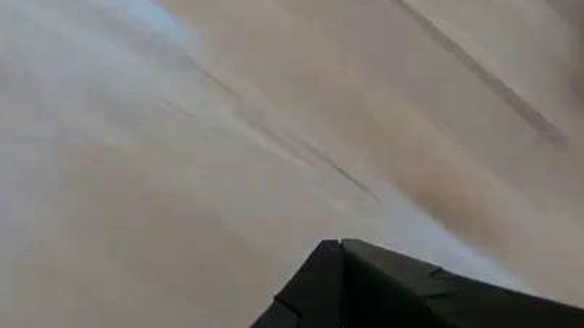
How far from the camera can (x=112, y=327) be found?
160 millimetres

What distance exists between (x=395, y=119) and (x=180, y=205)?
9.8cm

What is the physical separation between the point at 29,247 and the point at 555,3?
0.27 metres

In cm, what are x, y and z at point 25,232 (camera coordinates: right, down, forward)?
(-9.2, 2.4, 16.1)

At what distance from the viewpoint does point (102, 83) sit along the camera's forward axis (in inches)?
7.09

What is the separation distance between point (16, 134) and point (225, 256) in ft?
0.28

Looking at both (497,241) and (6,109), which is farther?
(497,241)

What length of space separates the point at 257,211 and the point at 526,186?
12.3cm

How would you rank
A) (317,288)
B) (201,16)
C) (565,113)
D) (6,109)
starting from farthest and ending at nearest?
(565,113) > (201,16) > (6,109) > (317,288)

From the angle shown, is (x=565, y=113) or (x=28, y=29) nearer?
(x=28, y=29)

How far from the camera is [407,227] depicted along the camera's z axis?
0.19 metres

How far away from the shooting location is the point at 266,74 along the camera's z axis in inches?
7.73

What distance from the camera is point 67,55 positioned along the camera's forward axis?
180mm

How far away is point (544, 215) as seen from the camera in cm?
21.0

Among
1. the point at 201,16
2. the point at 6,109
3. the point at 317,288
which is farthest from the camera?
the point at 201,16

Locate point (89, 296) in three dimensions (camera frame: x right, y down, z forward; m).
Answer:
(-0.070, 0.046, 0.161)

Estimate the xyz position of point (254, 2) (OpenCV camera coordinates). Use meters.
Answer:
(-0.016, -0.069, 0.204)

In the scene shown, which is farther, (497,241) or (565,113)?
(565,113)

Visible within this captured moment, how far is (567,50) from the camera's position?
0.778 feet

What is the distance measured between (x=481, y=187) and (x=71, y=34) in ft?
0.59

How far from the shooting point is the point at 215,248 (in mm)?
174

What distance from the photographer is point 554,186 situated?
0.705ft

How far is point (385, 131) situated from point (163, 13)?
104 mm
